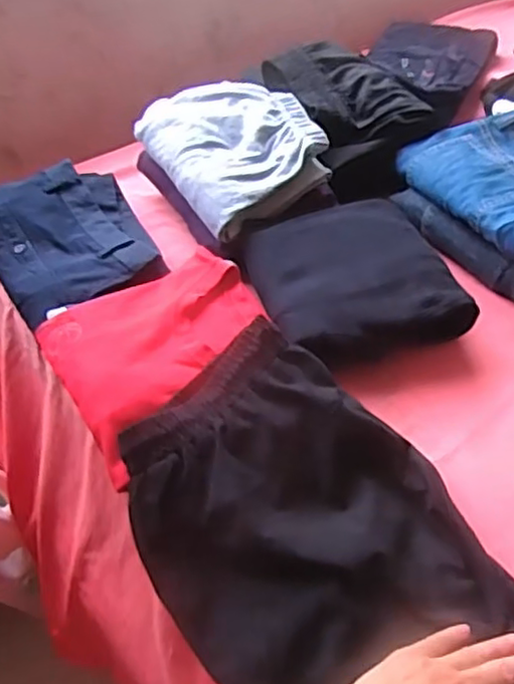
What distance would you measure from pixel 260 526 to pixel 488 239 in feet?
1.478

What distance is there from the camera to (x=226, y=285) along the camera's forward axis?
2.411 ft

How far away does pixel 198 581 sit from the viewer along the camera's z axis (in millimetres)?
538

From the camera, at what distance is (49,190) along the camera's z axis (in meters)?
0.840

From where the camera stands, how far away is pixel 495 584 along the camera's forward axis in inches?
21.36

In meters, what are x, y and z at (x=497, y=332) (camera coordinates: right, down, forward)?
(0.279, -0.010, 0.762)

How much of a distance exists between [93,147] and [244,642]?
0.930 m

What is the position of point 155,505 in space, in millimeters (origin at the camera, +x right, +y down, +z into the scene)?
(-86, 139, 556)

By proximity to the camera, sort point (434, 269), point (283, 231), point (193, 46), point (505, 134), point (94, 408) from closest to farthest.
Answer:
point (94, 408)
point (434, 269)
point (283, 231)
point (505, 134)
point (193, 46)

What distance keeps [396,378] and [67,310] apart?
1.180 ft

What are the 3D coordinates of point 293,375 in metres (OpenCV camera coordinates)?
(0.033, 0.031, 0.602)

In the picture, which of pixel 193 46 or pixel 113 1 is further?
pixel 193 46

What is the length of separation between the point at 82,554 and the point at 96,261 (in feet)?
1.138

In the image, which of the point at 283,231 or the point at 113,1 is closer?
the point at 283,231

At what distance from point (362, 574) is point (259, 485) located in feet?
0.368

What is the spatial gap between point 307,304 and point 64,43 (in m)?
0.647

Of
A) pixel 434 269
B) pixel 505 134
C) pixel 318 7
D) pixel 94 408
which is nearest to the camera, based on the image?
pixel 94 408

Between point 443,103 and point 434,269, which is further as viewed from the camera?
point 443,103

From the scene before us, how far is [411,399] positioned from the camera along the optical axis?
2.234 ft

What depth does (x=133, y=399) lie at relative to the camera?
24.93 inches

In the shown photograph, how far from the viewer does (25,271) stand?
778 millimetres

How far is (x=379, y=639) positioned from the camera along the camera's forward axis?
1.715 ft

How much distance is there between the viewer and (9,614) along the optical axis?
1.026 metres
